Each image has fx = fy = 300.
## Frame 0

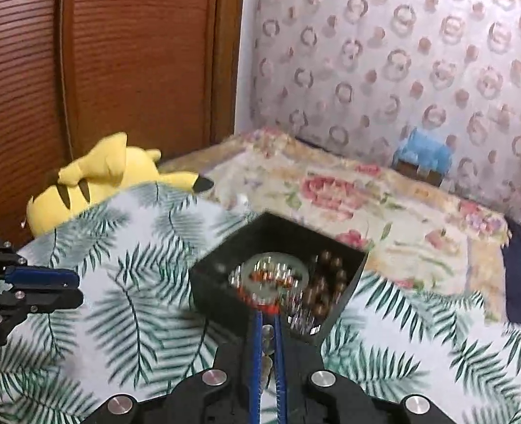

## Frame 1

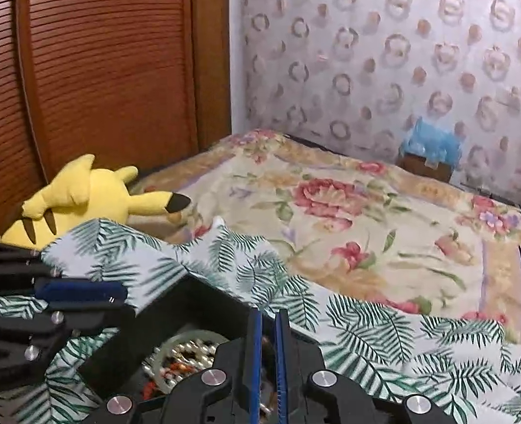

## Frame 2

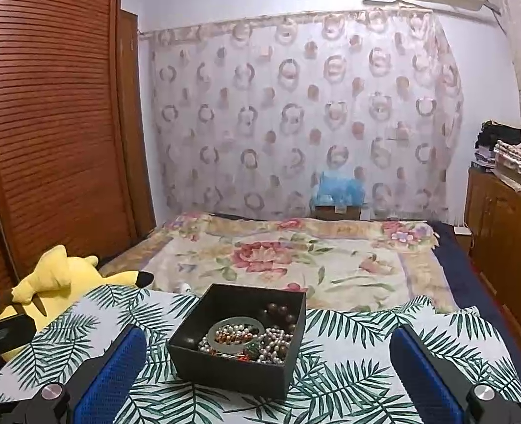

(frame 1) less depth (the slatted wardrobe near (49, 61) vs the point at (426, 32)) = slatted wardrobe near (49, 61)
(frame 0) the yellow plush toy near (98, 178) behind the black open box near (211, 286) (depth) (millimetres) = 454
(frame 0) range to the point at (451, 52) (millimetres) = 1423
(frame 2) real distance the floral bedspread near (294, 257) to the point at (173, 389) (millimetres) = 943
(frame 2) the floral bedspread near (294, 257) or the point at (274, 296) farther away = floral bedspread near (294, 257)
